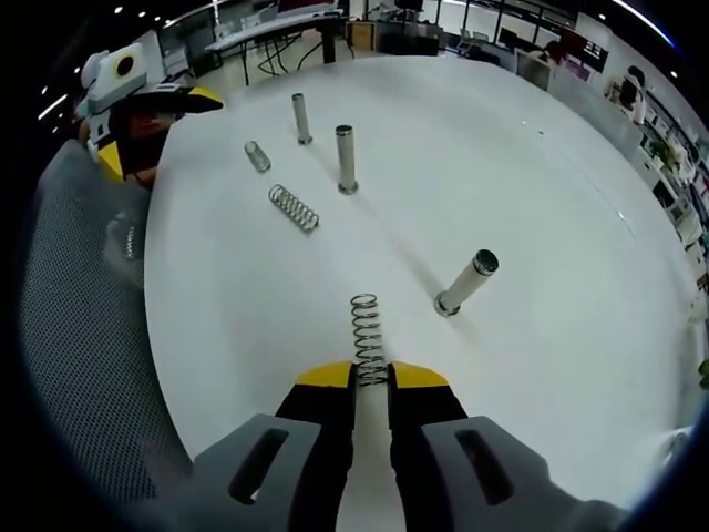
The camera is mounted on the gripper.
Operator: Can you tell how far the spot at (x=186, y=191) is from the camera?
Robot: Approximately 0.201 m
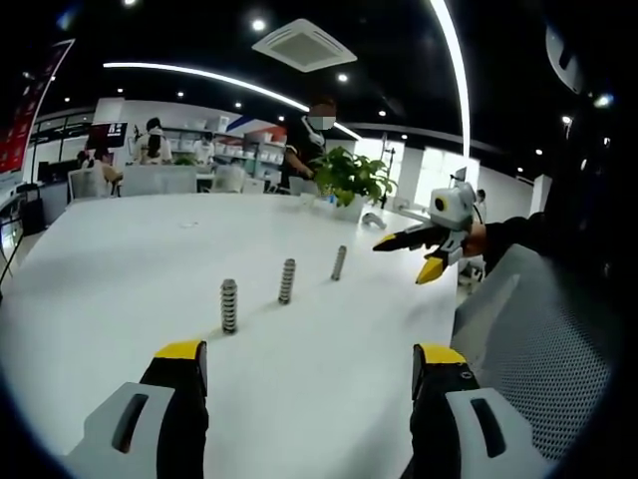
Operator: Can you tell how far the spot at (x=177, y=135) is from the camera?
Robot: Approximately 3.208 m
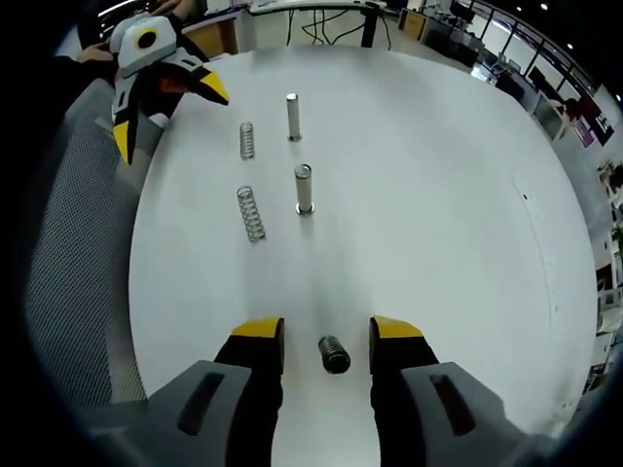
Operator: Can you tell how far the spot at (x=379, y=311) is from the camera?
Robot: Approximately 0.157 m
